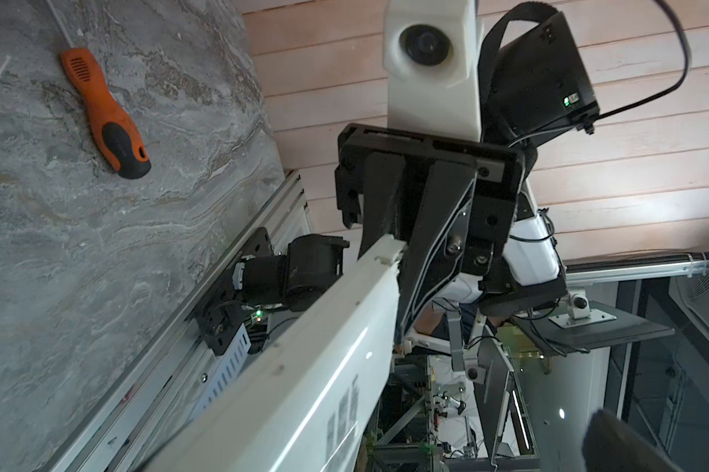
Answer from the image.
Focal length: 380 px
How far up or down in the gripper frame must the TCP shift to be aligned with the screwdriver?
0.6 cm up in the tool frame.
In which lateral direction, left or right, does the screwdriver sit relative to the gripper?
Left for the screwdriver.
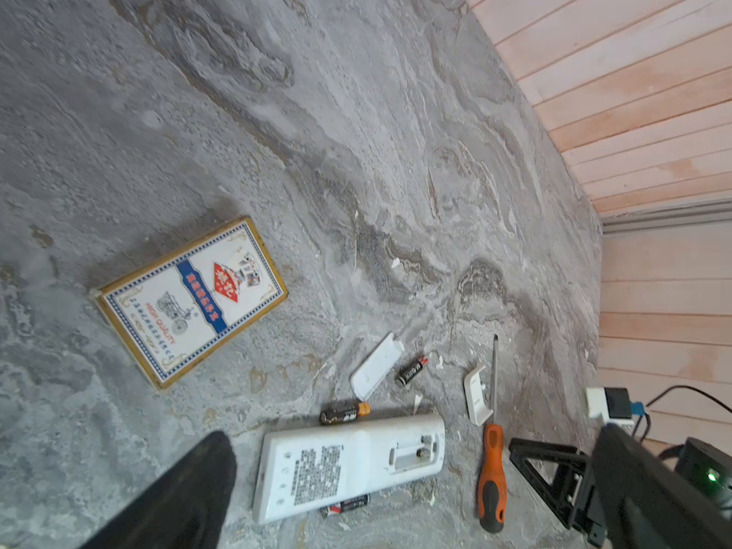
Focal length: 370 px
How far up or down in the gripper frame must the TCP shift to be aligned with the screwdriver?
33.4 cm down in the tool frame.
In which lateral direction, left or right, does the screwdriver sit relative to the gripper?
Right for the screwdriver.
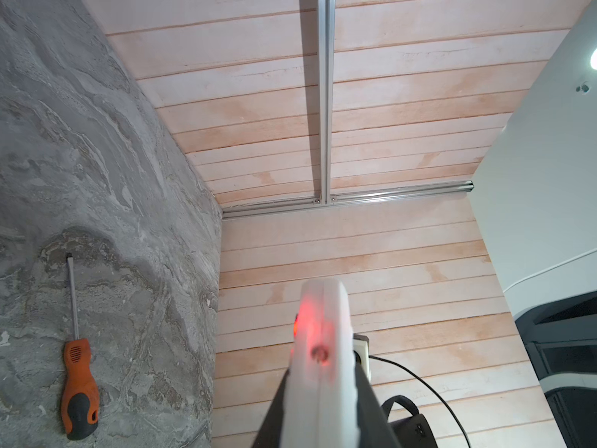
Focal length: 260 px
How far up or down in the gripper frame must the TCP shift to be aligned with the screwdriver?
19.4 cm down in the tool frame.
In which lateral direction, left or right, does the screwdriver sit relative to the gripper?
Left for the screwdriver.
